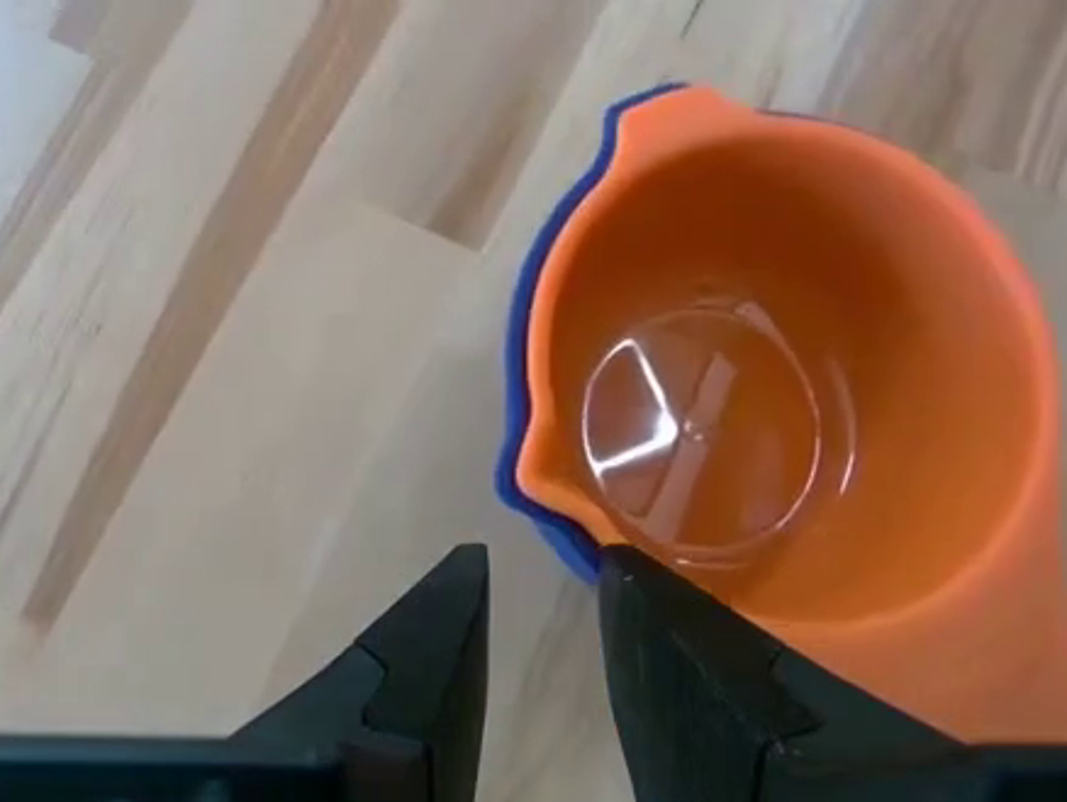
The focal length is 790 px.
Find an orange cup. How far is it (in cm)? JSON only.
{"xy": [788, 369], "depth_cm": 15.6}
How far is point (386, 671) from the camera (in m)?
0.069
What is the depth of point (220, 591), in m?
0.162
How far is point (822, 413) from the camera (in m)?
0.152
